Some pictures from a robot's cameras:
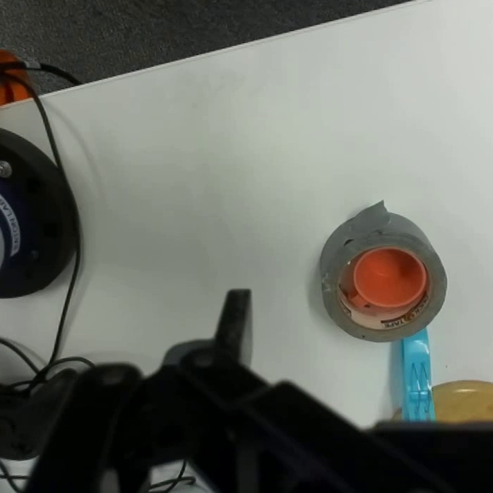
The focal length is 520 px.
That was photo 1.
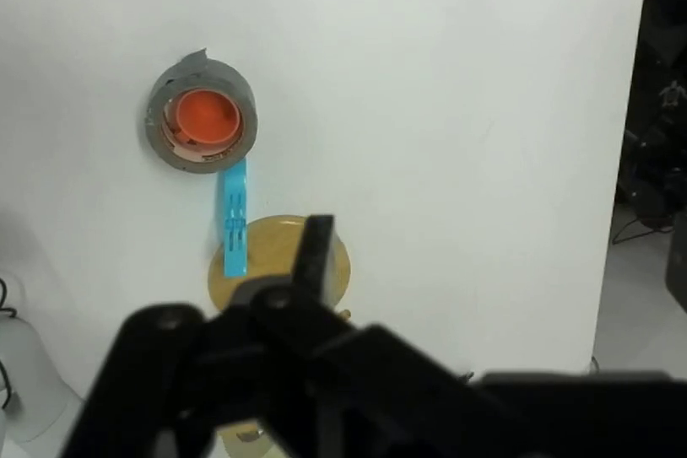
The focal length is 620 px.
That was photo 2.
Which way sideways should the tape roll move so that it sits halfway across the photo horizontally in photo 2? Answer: right
